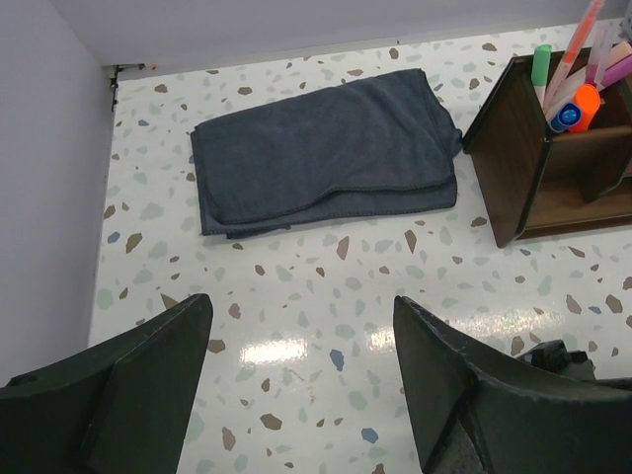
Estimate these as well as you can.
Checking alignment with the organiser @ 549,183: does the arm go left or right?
right
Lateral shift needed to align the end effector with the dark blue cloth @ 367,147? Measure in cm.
right 6.3 cm
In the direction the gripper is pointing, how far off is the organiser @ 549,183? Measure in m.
roughly 0.217 m
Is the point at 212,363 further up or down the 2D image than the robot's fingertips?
down
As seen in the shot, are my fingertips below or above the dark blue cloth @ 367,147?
below
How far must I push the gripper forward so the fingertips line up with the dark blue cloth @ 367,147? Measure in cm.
roughly 29.9 cm
